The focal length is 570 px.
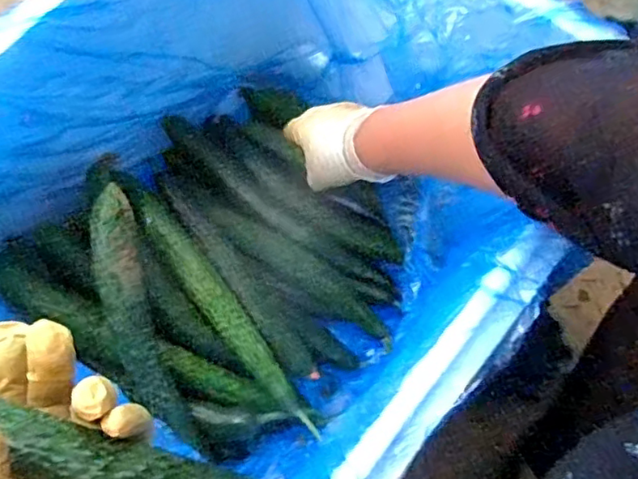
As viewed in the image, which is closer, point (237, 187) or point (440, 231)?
point (440, 231)

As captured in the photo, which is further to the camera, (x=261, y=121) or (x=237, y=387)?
(x=261, y=121)

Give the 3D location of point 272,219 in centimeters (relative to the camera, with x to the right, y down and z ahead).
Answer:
(-5.1, -2.0, 58.7)

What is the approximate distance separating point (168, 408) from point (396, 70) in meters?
0.334

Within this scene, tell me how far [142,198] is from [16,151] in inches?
4.56

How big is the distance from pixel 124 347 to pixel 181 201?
16.7cm

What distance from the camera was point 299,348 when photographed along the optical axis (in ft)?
1.679

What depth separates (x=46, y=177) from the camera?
496mm

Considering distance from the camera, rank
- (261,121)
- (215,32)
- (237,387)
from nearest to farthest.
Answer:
(237,387) < (215,32) < (261,121)

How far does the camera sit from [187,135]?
24.19 inches

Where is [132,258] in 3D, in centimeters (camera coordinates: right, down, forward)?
(-15.4, 1.6, 45.4)

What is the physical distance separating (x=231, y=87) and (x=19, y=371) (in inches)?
16.63

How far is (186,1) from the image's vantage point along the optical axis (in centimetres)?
52.1

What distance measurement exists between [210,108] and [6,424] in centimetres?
45.2

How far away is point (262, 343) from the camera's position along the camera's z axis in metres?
0.486

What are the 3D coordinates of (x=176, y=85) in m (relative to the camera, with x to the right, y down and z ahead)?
(-0.149, -0.156, 0.577)

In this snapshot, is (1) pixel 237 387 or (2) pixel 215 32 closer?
(1) pixel 237 387

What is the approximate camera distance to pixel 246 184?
609 mm

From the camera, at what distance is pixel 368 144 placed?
18.03 inches

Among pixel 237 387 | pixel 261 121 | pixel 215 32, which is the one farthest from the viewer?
pixel 261 121

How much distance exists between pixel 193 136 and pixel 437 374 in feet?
1.290

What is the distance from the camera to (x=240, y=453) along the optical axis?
47.6cm

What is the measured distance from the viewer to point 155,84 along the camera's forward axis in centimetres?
55.3
